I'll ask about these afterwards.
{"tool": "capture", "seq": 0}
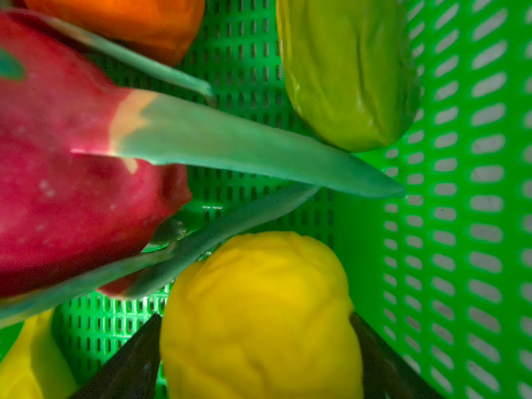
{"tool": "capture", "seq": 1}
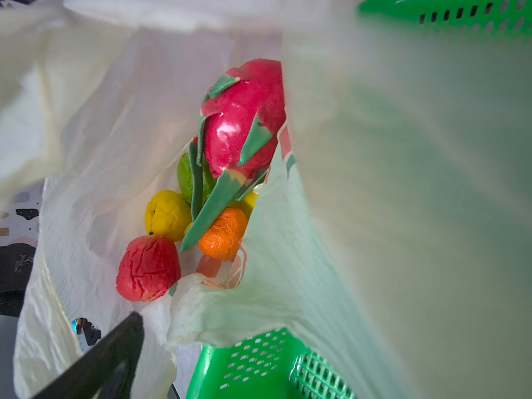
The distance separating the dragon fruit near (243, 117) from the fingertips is 144 millimeters.
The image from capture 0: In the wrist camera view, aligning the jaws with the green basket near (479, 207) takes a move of 62 millimeters right and 58 millimeters up.
